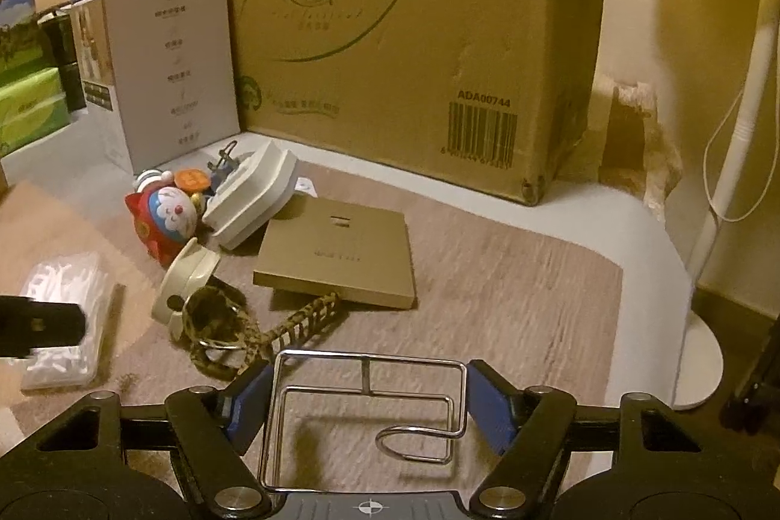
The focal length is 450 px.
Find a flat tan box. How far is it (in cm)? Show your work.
Position in the image: (338, 260)
Opposite edges: (264, 237), (413, 264)
Span in the image = sqrt((413 - 264)^2 + (264 - 237)^2) = 151 px
Physical span ≈ 8.7 cm
Depth = focal length * physical span / span in the image = 450 * 8.7 / 151 = 25.9 cm
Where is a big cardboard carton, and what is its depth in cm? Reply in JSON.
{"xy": [401, 25], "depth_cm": 30.4}
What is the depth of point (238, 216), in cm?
26.4
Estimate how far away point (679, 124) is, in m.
0.696
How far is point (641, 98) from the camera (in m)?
0.575
